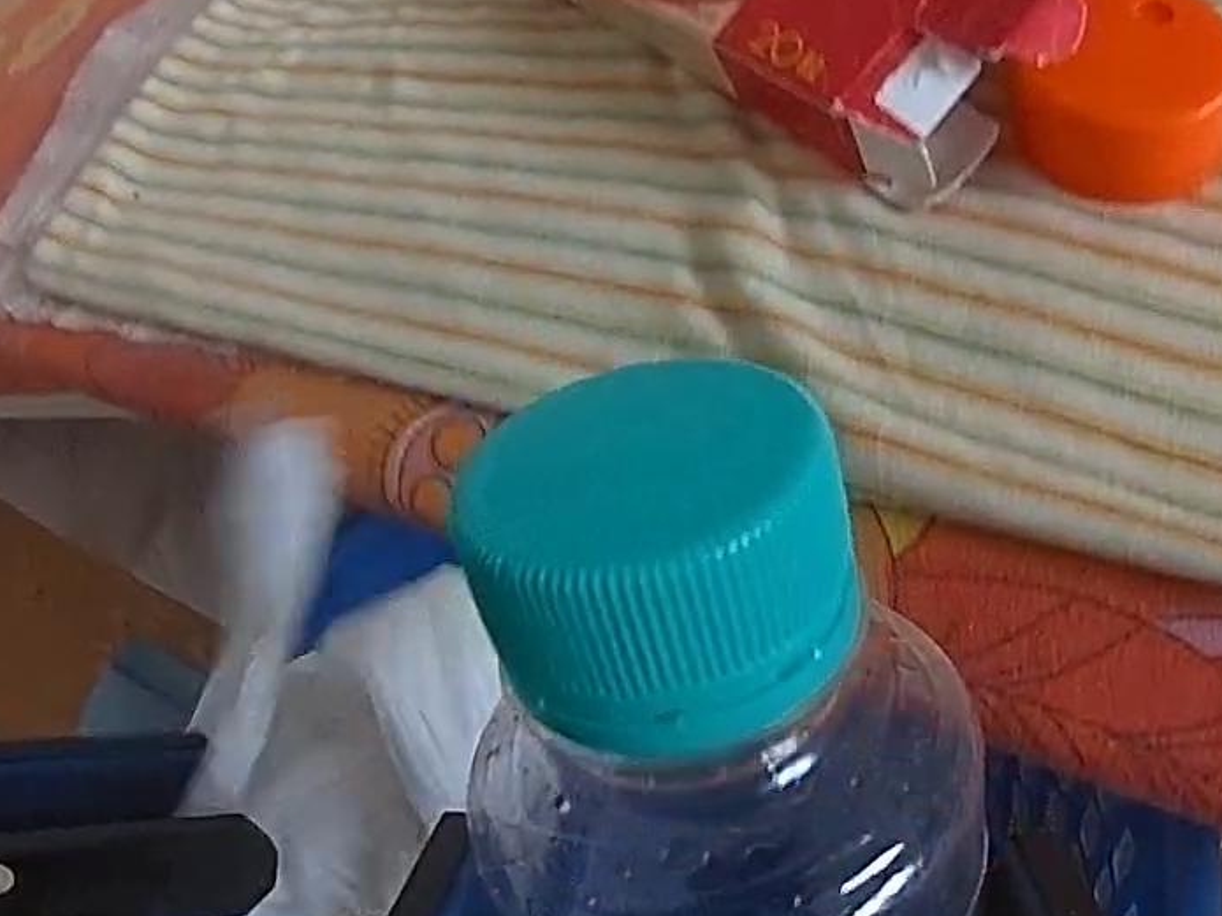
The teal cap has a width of 2.9cm.
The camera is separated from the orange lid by 17.2cm.
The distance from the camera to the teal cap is 7.5cm.
